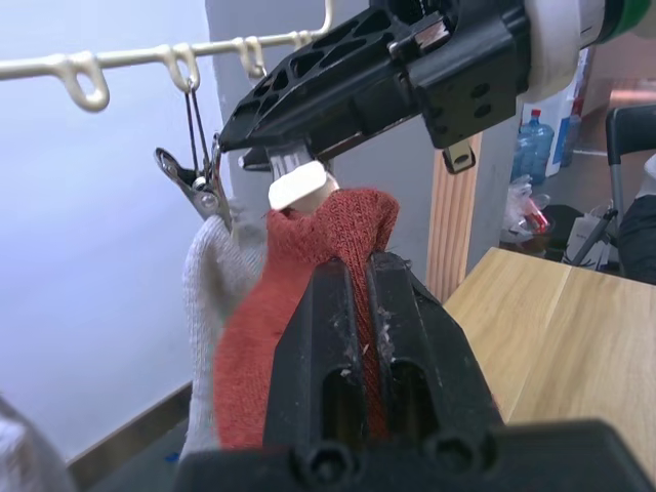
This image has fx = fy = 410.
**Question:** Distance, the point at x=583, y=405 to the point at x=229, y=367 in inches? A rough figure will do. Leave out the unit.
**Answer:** 14

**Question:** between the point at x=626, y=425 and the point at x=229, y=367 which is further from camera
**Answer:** point at x=626, y=425

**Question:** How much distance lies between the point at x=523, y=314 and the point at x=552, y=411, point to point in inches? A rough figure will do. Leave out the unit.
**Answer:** 5

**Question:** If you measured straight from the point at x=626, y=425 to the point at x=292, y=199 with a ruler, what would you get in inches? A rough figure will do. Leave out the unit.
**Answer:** 14

